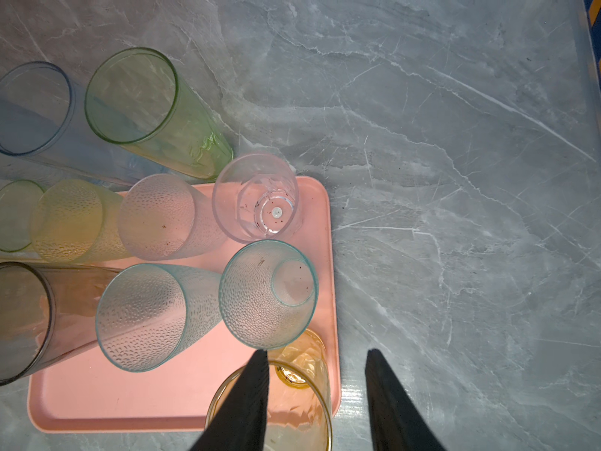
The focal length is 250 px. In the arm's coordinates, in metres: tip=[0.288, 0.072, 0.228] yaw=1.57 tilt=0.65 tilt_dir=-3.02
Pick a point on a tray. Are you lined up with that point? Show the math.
Tray: at (85, 397)
Spot straight below the gripper: (338, 299)
Gap right in the picture ≈ -0.312 m
Gap up in the picture ≈ -0.115 m
Picture right, in the arm's axes = (cos(yaw), sin(yaw)) = (cos(1.57), sin(1.57)) = (0.001, 1.000)
Picture up, in the arm's axes = (-sin(yaw), cos(yaw)) = (-1.000, 0.001)
Move = gap right · picture right + gap up · picture up = -0.312 · (0.001, 1.000) + (-0.115) · (-1.000, 0.001) = (0.115, -0.312) m
New position = tip + move = (0.288, 0.072) + (0.115, -0.312) = (0.403, -0.240) m
Length of the move = √(0.115² + (-0.312)²) = 0.333 m
Lined up (within 0.02 m)? 0.333 ≥ 0.02, so no
